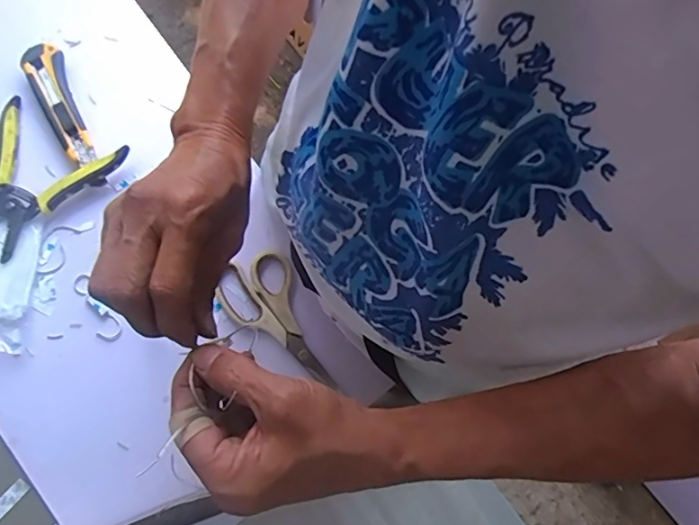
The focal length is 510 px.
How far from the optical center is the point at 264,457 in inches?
10.30

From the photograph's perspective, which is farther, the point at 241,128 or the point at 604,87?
the point at 241,128

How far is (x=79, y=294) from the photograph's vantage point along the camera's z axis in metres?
0.484

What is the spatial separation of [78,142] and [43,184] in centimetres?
5.6

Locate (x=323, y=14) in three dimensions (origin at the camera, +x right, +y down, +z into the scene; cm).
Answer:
(-1.7, -15.8, 32.7)

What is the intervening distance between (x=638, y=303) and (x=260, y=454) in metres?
0.217

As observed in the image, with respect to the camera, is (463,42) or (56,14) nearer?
(463,42)

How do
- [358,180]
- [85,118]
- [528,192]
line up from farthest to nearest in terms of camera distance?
[85,118] → [358,180] → [528,192]

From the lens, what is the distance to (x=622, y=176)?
0.212m

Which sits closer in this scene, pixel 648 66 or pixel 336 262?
pixel 648 66

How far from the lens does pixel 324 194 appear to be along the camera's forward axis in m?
0.311

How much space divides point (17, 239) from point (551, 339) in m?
0.479

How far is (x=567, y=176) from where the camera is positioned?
24.0 cm

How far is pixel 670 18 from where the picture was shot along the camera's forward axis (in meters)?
0.162

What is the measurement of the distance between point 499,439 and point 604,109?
0.186 m

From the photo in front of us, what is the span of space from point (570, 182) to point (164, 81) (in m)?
0.462

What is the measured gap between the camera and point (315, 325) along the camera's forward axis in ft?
1.627

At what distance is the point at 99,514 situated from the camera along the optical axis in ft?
1.424

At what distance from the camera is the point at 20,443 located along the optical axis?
44.1 cm

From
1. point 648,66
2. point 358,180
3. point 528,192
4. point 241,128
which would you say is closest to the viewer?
point 648,66

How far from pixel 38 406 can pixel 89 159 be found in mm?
244

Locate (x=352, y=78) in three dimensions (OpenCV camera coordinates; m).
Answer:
(0.001, -0.092, 0.258)

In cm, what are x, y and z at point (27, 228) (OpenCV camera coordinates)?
(-31.7, -3.4, 48.8)
